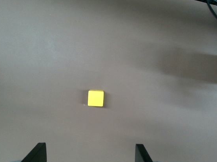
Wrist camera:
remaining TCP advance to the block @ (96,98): 31.1 centimeters
